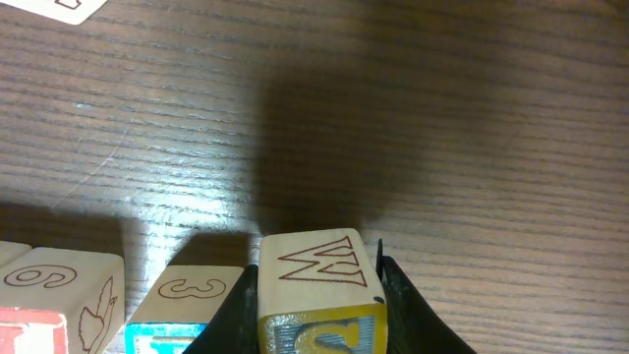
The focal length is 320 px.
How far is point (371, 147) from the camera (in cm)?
10.7
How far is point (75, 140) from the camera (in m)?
0.101
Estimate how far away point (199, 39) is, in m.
0.096
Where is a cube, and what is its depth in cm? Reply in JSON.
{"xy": [321, 303], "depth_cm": 7.6}
